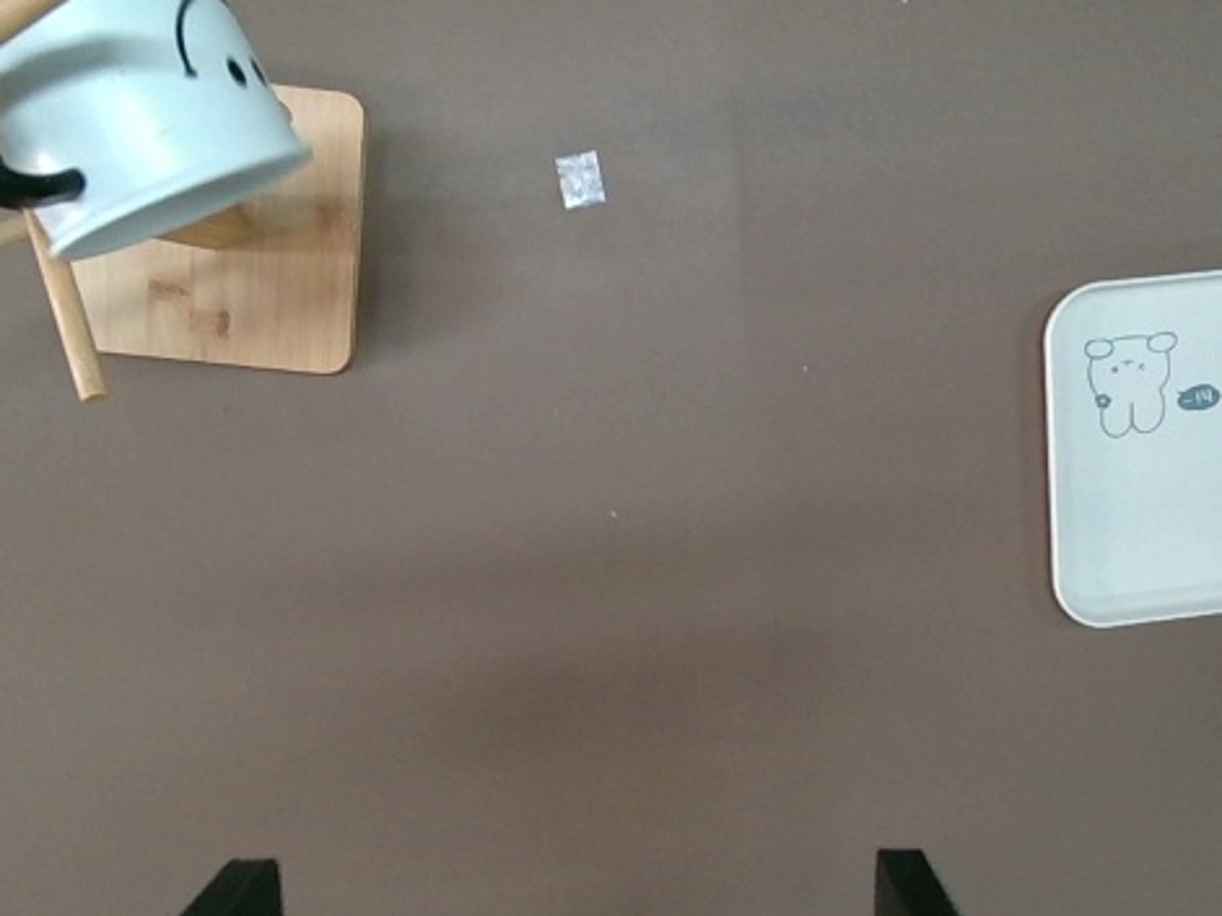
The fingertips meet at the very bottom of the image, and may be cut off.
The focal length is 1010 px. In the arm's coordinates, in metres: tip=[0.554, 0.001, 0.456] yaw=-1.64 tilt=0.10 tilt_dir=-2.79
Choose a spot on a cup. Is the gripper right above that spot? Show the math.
Cup: pixel (131, 115)
Going straight down, the gripper lands at: (600, 462)
Gap right in the picture ≈ -0.137 m
Gap up in the picture ≈ 0.153 m
Picture right, in the arm's axes = (cos(yaw), sin(yaw)) = (cos(-1.64), sin(-1.64)) = (-0.069, -0.998)
Picture up, in the arm's axes = (-sin(yaw), cos(yaw)) = (0.998, -0.069)
Move = gap right * picture right + gap up * picture up = -0.137 * (-0.069, -0.998) + 0.153 * (0.998, -0.069) = (0.162, 0.126) m
Target = tip + move = (0.554, 0.001) + (0.162, 0.126) = (0.716, 0.127) m
Distance to move = sqrt(0.162^2 + 0.126^2) = 0.205 m
Lined up (within 0.02 m)? 0.205 >= 0.02, so no
